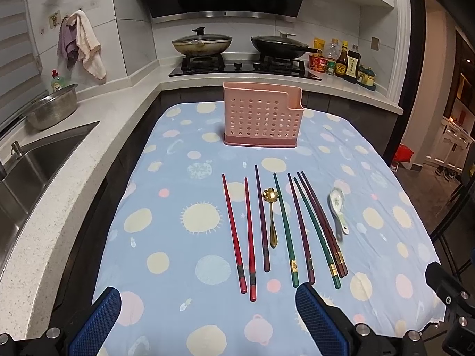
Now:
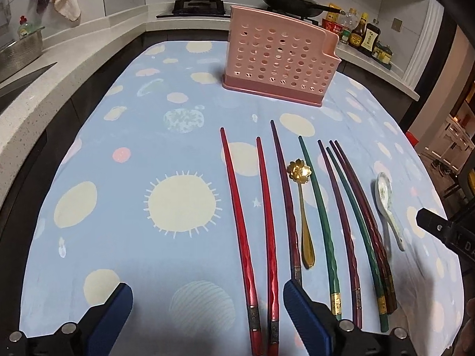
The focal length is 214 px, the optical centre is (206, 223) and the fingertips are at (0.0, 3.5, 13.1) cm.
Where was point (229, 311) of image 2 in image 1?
[227, 270]
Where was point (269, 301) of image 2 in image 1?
[250, 264]
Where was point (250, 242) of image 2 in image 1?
[239, 235]
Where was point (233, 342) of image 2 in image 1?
[230, 285]
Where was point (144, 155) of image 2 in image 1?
[177, 192]
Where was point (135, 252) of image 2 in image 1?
[176, 243]
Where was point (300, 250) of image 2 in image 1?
[268, 238]
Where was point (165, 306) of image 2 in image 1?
[193, 268]
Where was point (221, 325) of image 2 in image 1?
[223, 277]
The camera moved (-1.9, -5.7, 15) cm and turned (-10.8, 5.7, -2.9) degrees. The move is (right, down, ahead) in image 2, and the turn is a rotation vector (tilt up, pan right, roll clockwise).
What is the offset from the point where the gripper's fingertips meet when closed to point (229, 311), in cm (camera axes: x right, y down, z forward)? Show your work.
Match in image 1: (227, 270)
Lens distortion: small
With the camera's turn undone = (227, 270) rotated by (10.8, -5.7, 2.9) degrees = (204, 229)
Disparity in y = 229 − 311 = -82 px
Pixels from centre = 229 − 223 = 6 px
Depth = (focal length × move down − pixels from centre × move ahead) ÷ disparity = (214 × (-5.7) − 6 × 15) ÷ (-82) = (-1219.8 − 90) ÷ (-82) = -1309.8 ÷ (-82) = 16.0 cm
Right of the camera ≈ 1.8 cm
Down from the camera ≈ 7.1 cm
From the fingertips = (right, down, depth) − fingertips = (1.8, 7.1, 16.0) − (0.0, 3.5, 13.1) = (1.8, 3.6, 2.9) cm
Would closing now pinch that exact spot? no
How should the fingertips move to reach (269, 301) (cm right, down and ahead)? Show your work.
Match in image 1: (250, 264)
Lens distortion: small
With the camera's turn undone = (250, 264) rotated by (10.8, -5.7, 2.9) degrees = (226, 224)
Disparity in y = 224 − 301 = -77 px
Pixels from centre = 224 − 223 = 1 px
Depth = (focal length × move down − pixels from centre × move ahead) ÷ disparity = (214 × (-5.7) − 1 × 15) ÷ (-77) = (-1219.8 − 15) ÷ (-77) = -1234.8 ÷ (-77) = 16.0 cm
Right of the camera ≈ 5.1 cm
Down from the camera ≈ 6.4 cm
From the fingertips = (right, down, depth) − fingertips = (5.1, 6.4, 16.0) − (0.0, 3.5, 13.1) = (5.1, 2.9, 2.9) cm
Would closing now pinch that exact spot? no
